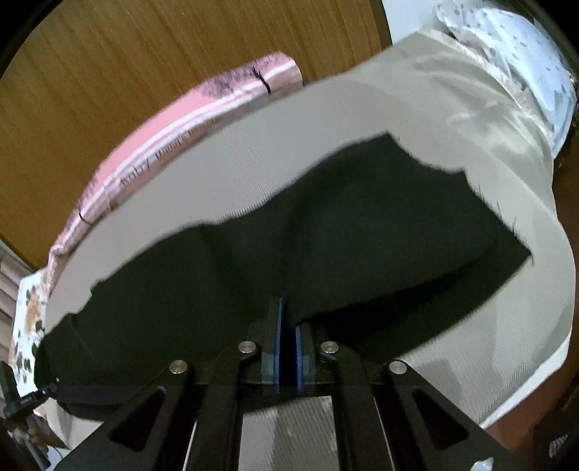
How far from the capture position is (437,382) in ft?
0.355

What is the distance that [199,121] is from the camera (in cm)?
39.8

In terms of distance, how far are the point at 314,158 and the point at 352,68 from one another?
53.3 centimetres

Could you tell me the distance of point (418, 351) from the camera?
12.4 cm

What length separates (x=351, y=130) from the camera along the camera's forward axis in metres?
0.280

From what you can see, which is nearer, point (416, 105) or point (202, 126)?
point (416, 105)

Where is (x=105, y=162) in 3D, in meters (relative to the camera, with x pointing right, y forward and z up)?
(-0.486, 0.413, 0.221)

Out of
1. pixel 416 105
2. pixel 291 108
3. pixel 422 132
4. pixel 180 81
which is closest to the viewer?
pixel 422 132

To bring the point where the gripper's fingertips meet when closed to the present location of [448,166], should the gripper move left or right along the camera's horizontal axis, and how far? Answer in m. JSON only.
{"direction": "right", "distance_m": 0.184}

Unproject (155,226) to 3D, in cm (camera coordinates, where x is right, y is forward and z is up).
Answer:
(-21.8, 32.0, 3.2)

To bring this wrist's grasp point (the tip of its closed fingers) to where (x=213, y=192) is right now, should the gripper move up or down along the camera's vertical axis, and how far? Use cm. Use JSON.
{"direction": "up", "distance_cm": 11.3}

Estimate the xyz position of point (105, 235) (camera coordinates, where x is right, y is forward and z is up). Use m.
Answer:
(-0.431, 0.398, 0.026)

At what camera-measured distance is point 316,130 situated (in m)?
0.306

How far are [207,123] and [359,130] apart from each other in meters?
0.322

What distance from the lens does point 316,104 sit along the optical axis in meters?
0.358

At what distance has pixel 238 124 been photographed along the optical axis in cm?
41.2

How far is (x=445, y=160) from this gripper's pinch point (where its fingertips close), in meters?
0.243

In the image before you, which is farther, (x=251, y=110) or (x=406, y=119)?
(x=251, y=110)

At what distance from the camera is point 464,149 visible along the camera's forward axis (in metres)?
0.200

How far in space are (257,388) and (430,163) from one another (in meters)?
0.266

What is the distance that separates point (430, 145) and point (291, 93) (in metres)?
0.349

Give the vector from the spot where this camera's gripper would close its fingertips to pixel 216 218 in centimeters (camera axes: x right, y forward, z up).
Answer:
(-9.0, 14.1, 7.2)

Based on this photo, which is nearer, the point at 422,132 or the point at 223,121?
the point at 422,132

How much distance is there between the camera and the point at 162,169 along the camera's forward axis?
0.435m

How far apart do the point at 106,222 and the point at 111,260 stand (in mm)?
191

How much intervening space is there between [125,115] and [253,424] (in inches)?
29.48

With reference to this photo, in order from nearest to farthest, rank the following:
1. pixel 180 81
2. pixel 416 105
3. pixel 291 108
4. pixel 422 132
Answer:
pixel 422 132 < pixel 416 105 < pixel 291 108 < pixel 180 81
